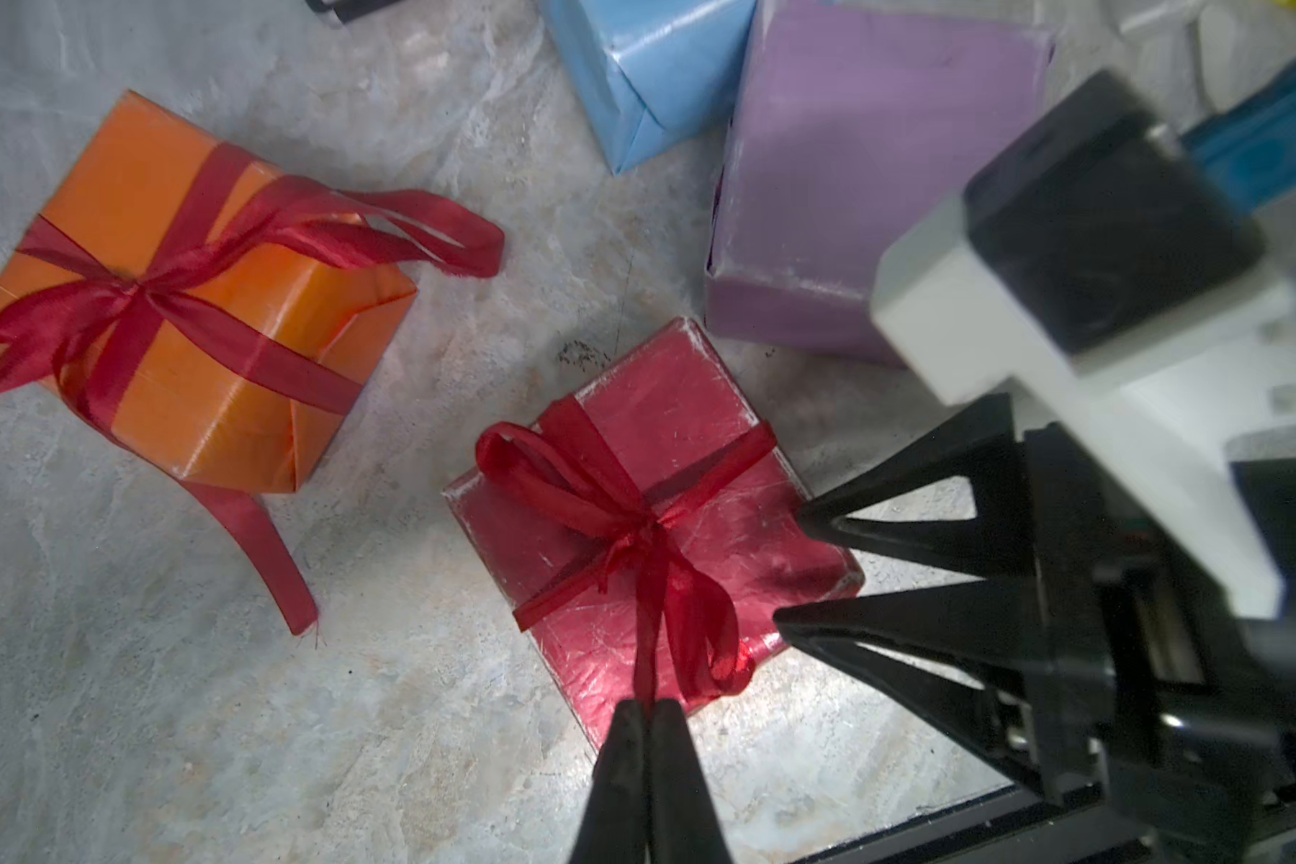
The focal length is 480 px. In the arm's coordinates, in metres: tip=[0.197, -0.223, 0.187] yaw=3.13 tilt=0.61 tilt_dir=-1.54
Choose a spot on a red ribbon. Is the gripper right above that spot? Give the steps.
Red ribbon: pixel (127, 310)
Where the gripper would land: (650, 621)
Gap right in the image ≈ -0.234 m
Gap up in the image ≈ 0.122 m
Image right, in the arm's axes = (cos(yaw), sin(yaw)) = (cos(3.13), sin(3.13)) = (-1.000, 0.012)
Image up, in the arm's axes = (-sin(yaw), cos(yaw)) = (-0.012, -1.000)
Move = gap right × image right + gap up × image up = -0.234 × (-1.000, 0.012) + 0.122 × (-0.012, -1.000) = (0.233, -0.125) m
New position = tip + move = (0.197, -0.223) + (0.233, -0.125) = (0.430, -0.348) m
Distance to move = √(0.233² + (-0.125)²) = 0.264 m
Lined up (within 0.02 m)? 0.264 ≥ 0.02, so no
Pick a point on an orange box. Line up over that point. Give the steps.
Orange box: pixel (217, 430)
Where the gripper would land: (650, 621)
Gap right in the image ≈ -0.192 m
Gap up in the image ≈ 0.072 m
Image right, in the arm's axes = (cos(yaw), sin(yaw)) = (cos(3.13), sin(3.13)) = (-1.000, 0.012)
Image up, in the arm's axes = (-sin(yaw), cos(yaw)) = (-0.012, -1.000)
Move = gap right × image right + gap up × image up = -0.192 × (-1.000, 0.012) + 0.072 × (-0.012, -1.000) = (0.191, -0.074) m
New position = tip + move = (0.197, -0.223) + (0.191, -0.074) = (0.388, -0.297) m
Distance to move = √(0.191² + (-0.074)²) = 0.205 m
Lined up before the move (within 0.02 m)? 0.205 ≥ 0.02, so no
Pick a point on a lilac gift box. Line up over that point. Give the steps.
Lilac gift box: pixel (880, 103)
Where the gripper would land: (650, 621)
Gap right in the image ≈ 0.103 m
Gap up in the image ≈ 0.205 m
Image right, in the arm's axes = (cos(yaw), sin(yaw)) = (cos(3.13), sin(3.13)) = (-1.000, 0.012)
Image up, in the arm's axes = (-sin(yaw), cos(yaw)) = (-0.012, -1.000)
Move = gap right × image right + gap up × image up = 0.103 × (-1.000, 0.012) + 0.205 × (-0.012, -1.000) = (-0.105, -0.204) m
New position = tip + move = (0.197, -0.223) + (-0.105, -0.204) = (0.092, -0.427) m
Distance to move = √((-0.105)² + (-0.204)²) = 0.229 m
Lined up before the move (within 0.02 m)? 0.229 ≥ 0.02, so no
